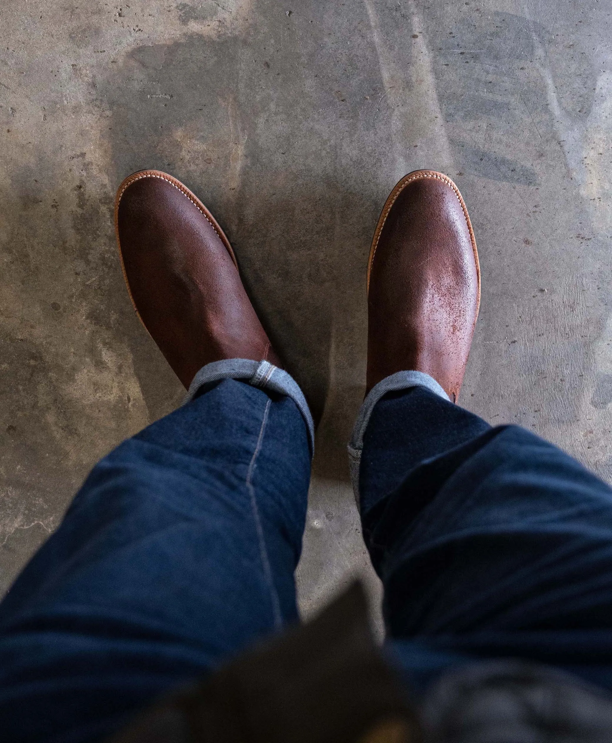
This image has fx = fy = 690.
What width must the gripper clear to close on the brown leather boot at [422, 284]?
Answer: 4.1 inches
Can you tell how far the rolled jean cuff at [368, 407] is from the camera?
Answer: 24.0 inches
